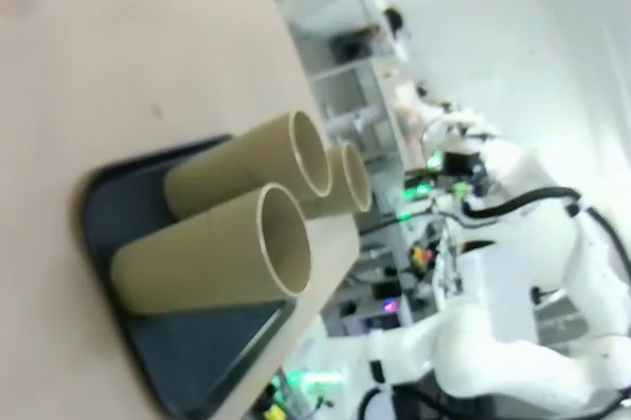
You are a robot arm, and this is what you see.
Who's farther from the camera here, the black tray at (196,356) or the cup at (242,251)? The black tray.
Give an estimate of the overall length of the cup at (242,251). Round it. 0.17 m.
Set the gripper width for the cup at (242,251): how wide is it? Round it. 0.07 m.
